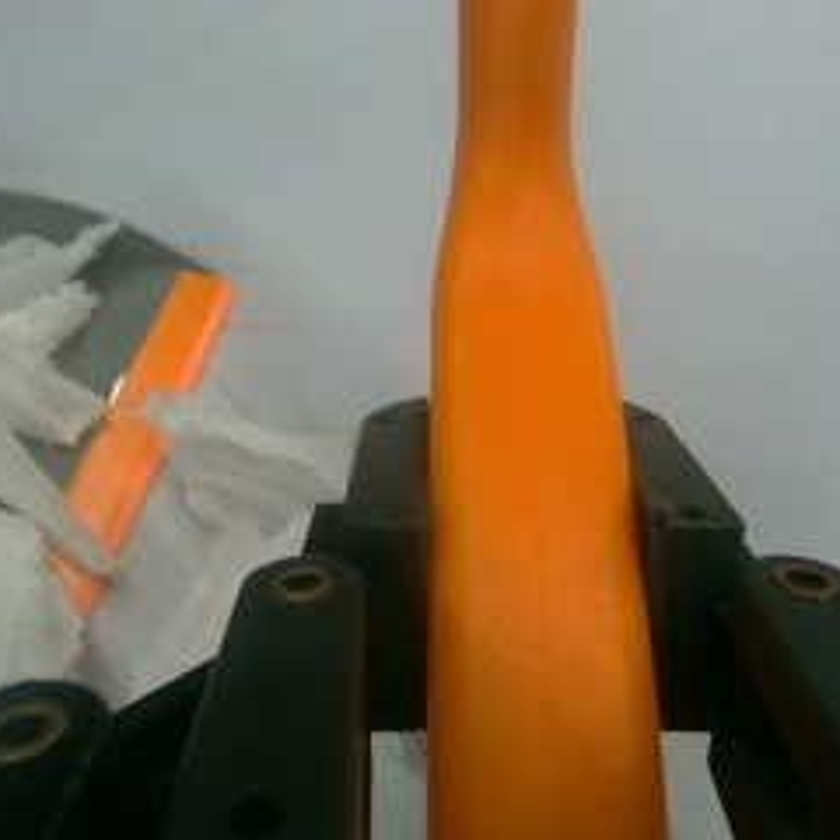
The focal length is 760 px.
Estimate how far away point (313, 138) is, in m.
0.26
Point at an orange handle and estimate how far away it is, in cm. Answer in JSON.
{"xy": [547, 754], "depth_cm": 7.0}
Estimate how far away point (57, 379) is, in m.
0.21
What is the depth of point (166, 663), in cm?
16.9
